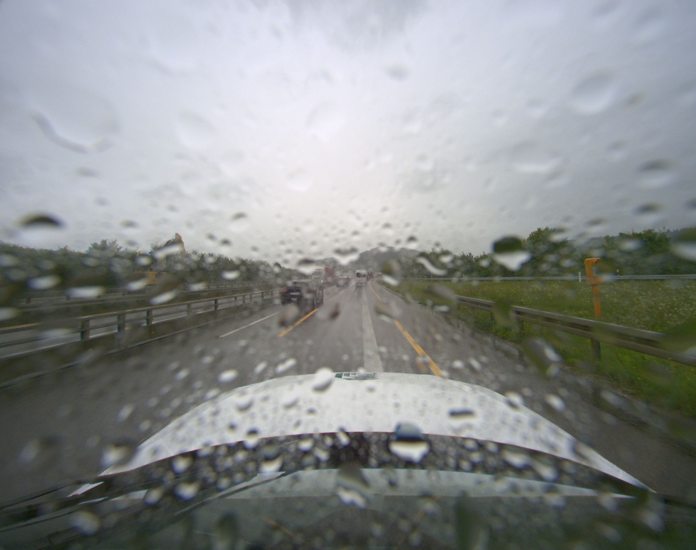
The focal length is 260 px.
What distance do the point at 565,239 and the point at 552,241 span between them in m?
2.10

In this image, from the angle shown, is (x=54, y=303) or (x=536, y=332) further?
(x=54, y=303)

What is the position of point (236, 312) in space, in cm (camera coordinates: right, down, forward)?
(-489, 160, 1093)

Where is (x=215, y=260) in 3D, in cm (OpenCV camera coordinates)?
(-3551, -323, 6721)

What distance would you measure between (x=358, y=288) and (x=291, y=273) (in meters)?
29.3

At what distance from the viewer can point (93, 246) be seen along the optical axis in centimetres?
3972

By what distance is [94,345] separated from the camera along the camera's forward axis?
16.8 feet

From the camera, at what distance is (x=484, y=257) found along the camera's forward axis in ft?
168

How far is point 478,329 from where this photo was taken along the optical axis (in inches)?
299

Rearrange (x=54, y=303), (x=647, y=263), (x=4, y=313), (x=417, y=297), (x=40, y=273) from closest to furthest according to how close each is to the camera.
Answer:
(x=4, y=313) < (x=54, y=303) < (x=417, y=297) < (x=647, y=263) < (x=40, y=273)

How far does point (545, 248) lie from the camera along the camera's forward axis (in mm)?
34382

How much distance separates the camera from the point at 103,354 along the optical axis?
5317mm

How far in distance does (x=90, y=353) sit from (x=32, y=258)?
41004 millimetres

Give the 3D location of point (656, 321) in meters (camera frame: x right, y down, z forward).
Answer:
(7.82, 1.23, 6.71)

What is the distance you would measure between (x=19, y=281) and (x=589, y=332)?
150 feet

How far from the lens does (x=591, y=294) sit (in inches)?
444

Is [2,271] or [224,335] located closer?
[224,335]

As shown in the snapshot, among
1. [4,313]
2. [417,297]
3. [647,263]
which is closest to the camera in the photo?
[4,313]

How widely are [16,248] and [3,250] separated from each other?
109cm

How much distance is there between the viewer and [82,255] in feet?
124

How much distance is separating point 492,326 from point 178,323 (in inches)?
350

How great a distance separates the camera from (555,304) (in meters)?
11.4

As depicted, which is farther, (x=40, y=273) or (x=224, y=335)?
(x=40, y=273)
